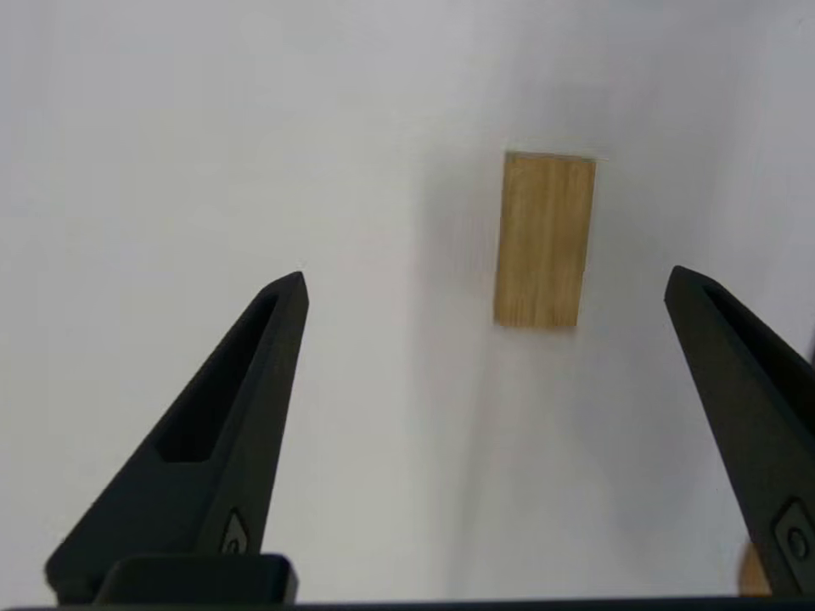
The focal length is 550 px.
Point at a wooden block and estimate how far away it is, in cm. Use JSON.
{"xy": [545, 179], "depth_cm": 17.7}
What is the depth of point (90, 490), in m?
0.263
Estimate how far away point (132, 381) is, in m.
0.242
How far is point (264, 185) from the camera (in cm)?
21.0
